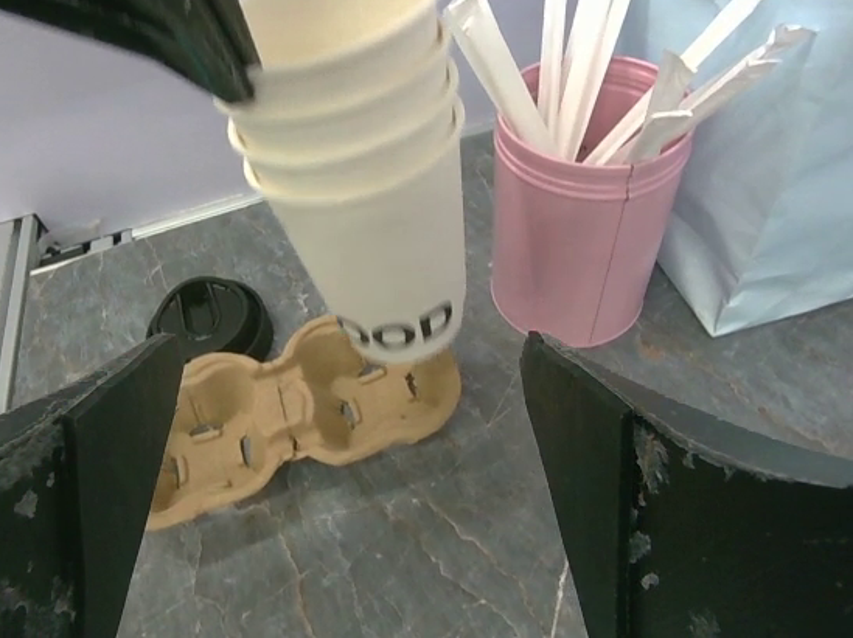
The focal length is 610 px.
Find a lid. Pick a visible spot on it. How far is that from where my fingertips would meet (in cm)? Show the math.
Where the fingertips would meet: pixel (351, 351), depth ≈ 14.9 cm
Lid: pixel (215, 315), depth ≈ 43.1 cm
Forward = object depth - fingertip depth = 43.1 - 14.9 = 28.2 cm
Right of the fingertips ≈ -10.0 cm
Down from the fingertips ≈ 1.4 cm
Distance = sqrt(forward^2 + right^2 + down^2) = sqrt(28.2^2 + (-10.0)^2 + 1.4^2) = 30.0 cm
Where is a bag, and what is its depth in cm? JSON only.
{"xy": [760, 246], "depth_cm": 33.3}
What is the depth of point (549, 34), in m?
0.353
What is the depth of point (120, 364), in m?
0.123
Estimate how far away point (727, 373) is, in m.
0.380
